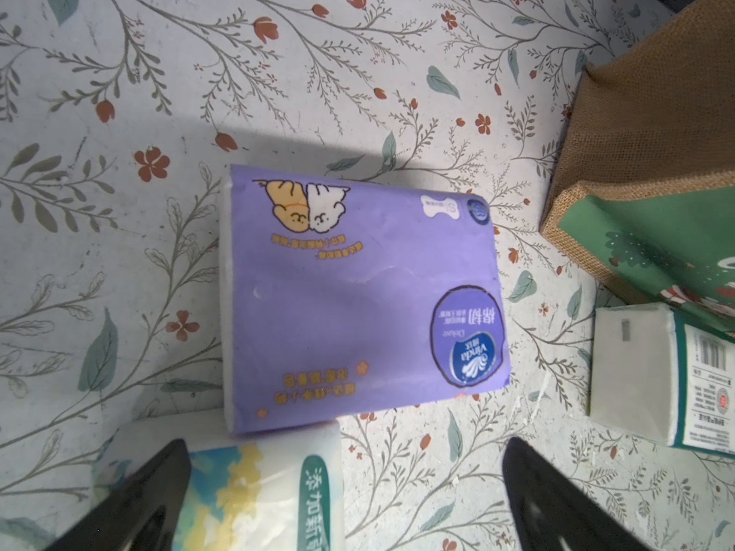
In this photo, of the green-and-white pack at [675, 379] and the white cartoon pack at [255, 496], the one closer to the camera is the white cartoon pack.
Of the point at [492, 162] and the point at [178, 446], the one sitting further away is the point at [492, 162].
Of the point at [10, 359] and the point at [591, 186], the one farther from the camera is the point at [591, 186].
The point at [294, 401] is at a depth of 12 centimeters.
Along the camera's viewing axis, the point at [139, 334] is 15 centimeters out.
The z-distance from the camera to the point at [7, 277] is 13 centimeters.
